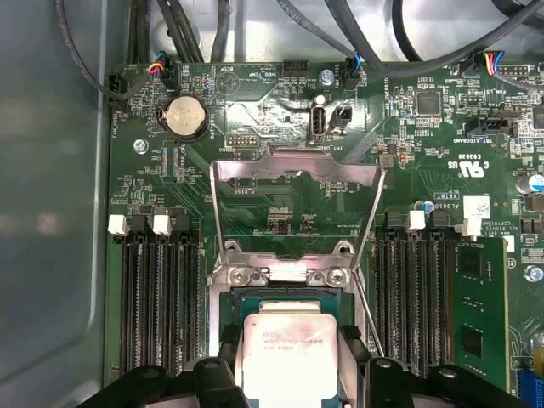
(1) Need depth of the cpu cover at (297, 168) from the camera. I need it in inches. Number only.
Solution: 6.6
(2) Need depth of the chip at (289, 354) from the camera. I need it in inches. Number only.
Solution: 6.1
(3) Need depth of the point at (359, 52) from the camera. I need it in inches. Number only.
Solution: 5.7
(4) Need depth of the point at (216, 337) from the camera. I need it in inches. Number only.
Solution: 6.4
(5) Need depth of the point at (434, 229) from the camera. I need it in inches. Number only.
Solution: 6.2
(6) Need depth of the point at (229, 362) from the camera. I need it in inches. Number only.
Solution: 4.6
